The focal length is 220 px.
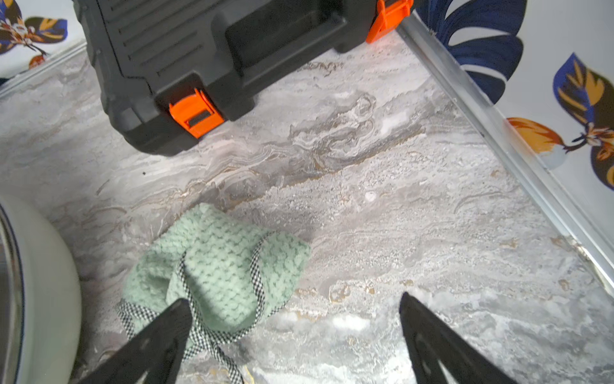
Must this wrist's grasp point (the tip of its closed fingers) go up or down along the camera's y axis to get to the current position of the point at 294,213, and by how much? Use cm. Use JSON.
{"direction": "up", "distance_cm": 2.6}

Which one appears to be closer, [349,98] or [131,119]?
[131,119]

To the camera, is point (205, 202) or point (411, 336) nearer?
point (411, 336)

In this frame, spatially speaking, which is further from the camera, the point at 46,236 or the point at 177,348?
the point at 46,236

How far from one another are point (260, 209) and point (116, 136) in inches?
8.56

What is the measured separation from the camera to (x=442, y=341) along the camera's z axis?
2.72 inches

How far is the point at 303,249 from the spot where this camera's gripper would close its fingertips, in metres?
0.090

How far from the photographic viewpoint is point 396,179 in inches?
8.71

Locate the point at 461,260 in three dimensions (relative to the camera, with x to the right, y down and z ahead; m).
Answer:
(0.151, 0.062, 0.197)

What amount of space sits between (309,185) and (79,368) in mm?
293

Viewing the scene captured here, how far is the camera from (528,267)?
18.9cm

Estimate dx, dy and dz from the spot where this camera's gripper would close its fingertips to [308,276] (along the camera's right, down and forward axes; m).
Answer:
(0.010, 0.031, 0.116)

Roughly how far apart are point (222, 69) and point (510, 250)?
301 mm

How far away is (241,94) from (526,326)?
1.048ft

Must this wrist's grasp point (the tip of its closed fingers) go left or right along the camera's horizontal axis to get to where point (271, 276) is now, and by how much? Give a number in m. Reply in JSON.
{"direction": "left", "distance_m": 0.022}

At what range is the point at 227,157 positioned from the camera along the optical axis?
0.828ft

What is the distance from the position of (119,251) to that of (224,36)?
0.799 feet

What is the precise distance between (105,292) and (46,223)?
0.087m

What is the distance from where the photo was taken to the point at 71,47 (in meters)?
0.333

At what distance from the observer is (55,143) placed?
29.0 centimetres

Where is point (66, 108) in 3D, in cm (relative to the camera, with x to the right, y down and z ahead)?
(-32.7, -10.4, 30.2)

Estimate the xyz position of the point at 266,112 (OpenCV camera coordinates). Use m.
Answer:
(-0.037, -0.085, 0.259)

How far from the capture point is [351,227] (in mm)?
216

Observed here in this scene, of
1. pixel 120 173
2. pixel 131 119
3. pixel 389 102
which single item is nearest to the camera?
pixel 131 119

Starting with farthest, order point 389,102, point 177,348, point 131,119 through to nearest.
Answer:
point 389,102 > point 131,119 > point 177,348

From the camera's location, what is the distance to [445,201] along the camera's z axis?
210 millimetres

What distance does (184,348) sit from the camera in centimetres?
8.8
